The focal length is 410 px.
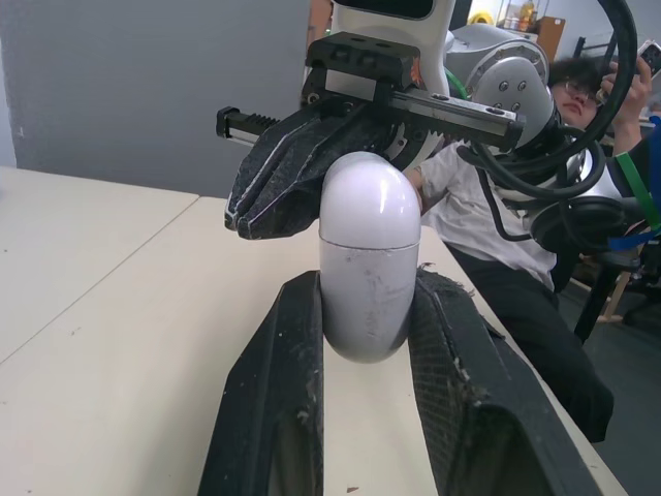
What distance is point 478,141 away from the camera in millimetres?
131

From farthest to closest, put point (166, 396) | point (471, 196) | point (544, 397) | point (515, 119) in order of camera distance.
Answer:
1. point (471, 196)
2. point (166, 396)
3. point (515, 119)
4. point (544, 397)

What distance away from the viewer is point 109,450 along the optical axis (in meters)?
0.20

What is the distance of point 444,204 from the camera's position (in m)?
1.02

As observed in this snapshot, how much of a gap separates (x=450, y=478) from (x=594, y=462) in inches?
8.19

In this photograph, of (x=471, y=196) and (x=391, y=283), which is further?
(x=471, y=196)

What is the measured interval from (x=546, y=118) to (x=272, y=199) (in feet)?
0.76

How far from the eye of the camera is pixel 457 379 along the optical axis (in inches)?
2.45

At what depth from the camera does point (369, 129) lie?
0.14 metres

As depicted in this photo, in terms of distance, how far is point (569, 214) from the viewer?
27.8 centimetres

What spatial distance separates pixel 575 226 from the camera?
28.0cm

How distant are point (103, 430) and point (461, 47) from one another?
0.923 ft

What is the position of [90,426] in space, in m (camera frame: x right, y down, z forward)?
(-0.124, 0.090, 0.207)

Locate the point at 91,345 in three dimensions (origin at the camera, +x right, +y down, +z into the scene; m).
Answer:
(-0.158, 0.062, 0.265)

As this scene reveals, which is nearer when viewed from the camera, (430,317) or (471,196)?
(430,317)

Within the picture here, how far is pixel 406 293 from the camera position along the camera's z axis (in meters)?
0.08

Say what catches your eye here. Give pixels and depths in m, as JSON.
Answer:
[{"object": "case", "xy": [370, 258], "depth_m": 0.078}, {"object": "seated person", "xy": [460, 212], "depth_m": 1.006}]
